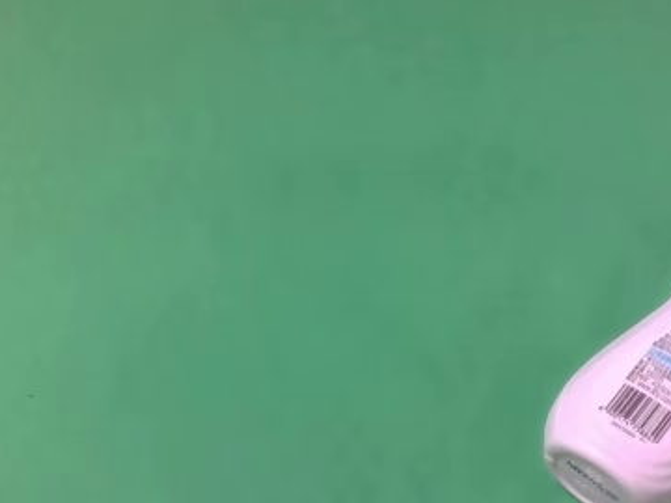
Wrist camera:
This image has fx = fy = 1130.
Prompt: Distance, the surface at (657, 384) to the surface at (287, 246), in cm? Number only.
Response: 14.4

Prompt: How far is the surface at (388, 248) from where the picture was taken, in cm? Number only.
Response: 41.4

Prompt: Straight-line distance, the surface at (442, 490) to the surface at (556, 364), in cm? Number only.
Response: 6.1

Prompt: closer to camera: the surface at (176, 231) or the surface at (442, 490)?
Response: surface at (442, 490)

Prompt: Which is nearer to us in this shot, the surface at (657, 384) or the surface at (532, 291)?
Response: surface at (657, 384)

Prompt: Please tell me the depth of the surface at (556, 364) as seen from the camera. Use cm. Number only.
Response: 38.5

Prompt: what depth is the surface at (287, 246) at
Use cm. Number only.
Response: 41.7

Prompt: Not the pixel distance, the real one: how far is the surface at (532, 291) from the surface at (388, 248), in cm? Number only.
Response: 5.4

